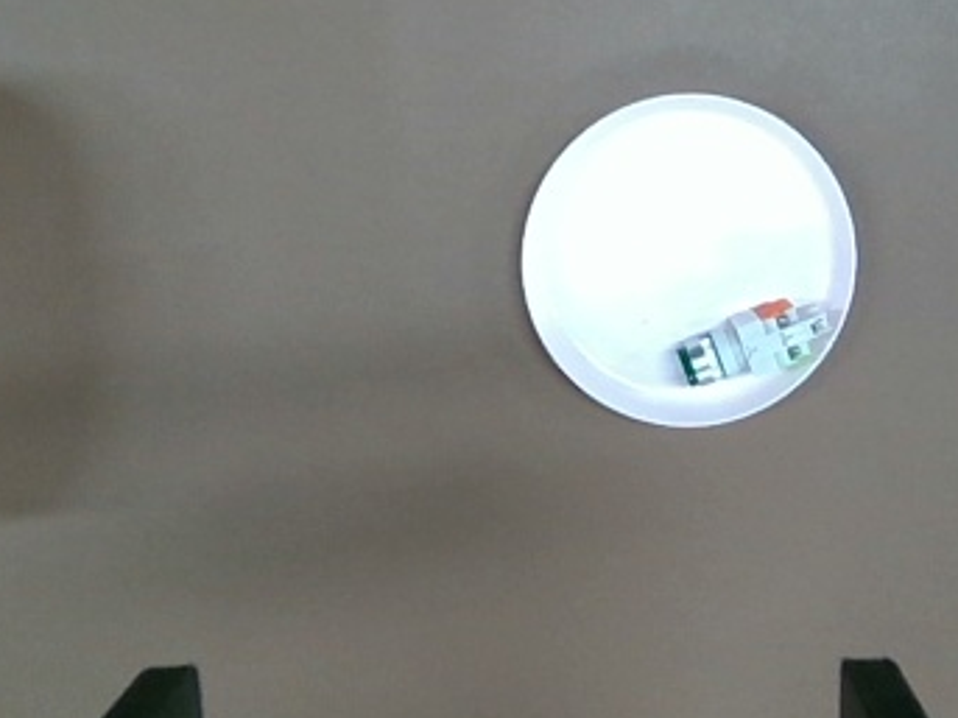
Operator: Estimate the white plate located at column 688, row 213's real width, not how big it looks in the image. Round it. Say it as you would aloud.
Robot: nineteen centimetres
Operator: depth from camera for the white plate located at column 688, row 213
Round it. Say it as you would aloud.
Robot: sixty-one centimetres
